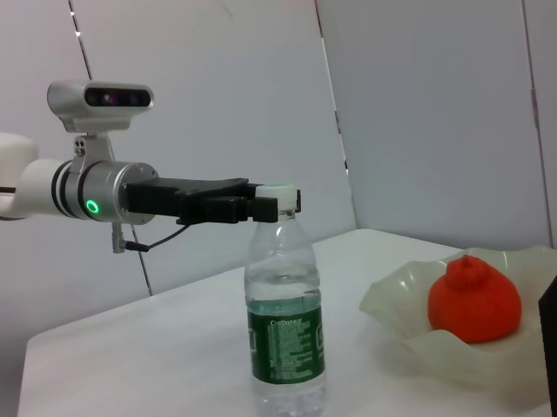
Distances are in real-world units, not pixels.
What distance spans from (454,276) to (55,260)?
59.0 centimetres

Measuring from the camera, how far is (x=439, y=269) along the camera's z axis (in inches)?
21.97

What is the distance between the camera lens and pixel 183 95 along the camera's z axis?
0.85 meters

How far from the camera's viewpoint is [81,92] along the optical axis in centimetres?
42.8

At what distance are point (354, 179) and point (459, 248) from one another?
0.26 metres

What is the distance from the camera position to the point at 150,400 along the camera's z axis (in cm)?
50.9

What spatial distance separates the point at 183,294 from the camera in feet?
2.68

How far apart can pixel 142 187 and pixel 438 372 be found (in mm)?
289

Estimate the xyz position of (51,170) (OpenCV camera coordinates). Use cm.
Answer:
(-20.9, -3.5, 47.7)

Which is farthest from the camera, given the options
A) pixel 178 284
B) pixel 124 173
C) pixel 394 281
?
pixel 178 284

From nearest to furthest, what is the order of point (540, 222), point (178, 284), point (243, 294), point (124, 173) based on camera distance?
point (124, 173) < point (540, 222) < point (243, 294) < point (178, 284)

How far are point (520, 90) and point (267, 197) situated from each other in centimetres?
38.3

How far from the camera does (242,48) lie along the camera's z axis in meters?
0.89

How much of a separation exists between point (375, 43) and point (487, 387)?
0.57 meters

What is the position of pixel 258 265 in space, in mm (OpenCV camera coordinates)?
(-19, 42, 392)

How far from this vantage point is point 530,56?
1.950 feet

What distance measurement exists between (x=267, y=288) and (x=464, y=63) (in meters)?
0.45

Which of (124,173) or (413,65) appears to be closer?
(124,173)

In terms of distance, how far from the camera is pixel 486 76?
0.65m

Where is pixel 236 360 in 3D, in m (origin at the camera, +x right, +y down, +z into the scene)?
(-0.050, 0.159, 0.555)

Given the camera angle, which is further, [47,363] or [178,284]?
[178,284]

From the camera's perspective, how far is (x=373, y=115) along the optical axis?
0.87 metres

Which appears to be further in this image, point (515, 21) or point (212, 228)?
point (212, 228)
